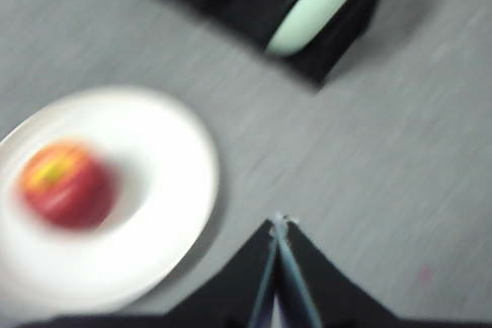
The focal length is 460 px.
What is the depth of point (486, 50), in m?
0.56
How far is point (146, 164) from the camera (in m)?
0.44
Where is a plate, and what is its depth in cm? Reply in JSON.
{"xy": [37, 269], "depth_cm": 37.5}
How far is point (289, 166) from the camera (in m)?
0.45
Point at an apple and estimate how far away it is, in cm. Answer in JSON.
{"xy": [67, 185], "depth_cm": 34.8}
